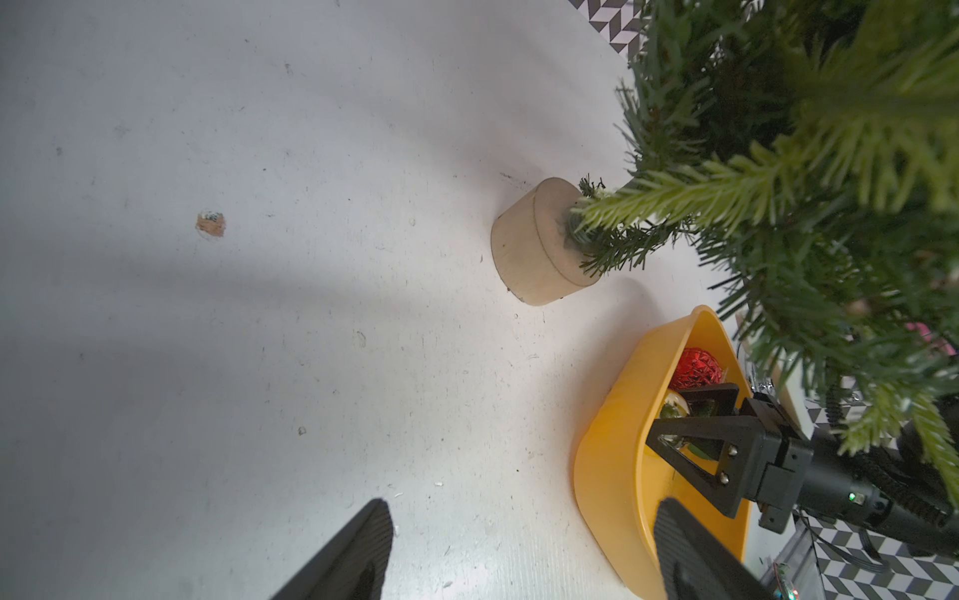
In this image, is the red ornament seen at (x=696, y=367) less than 140 mm from the tips of the fingers? Reply YES or NO. NO.
